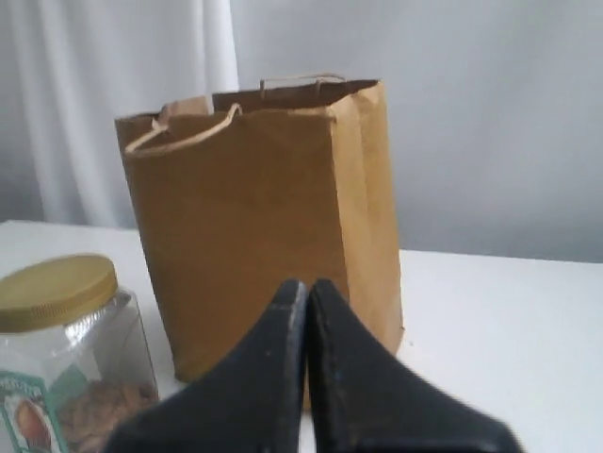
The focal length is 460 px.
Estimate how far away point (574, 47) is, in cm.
63.4
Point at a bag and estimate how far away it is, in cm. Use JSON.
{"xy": [264, 216], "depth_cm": 36.0}
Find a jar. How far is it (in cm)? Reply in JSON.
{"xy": [66, 348], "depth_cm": 33.9}
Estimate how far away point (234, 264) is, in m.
0.39
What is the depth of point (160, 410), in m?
0.06
